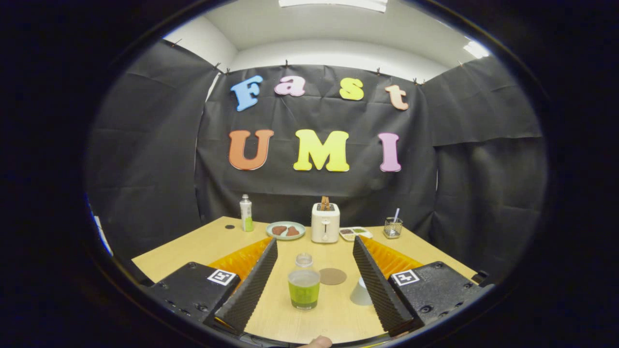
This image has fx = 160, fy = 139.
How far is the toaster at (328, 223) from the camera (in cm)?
68.6
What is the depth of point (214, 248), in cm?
45.1
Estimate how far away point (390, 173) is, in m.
0.929
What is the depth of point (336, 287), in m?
0.313
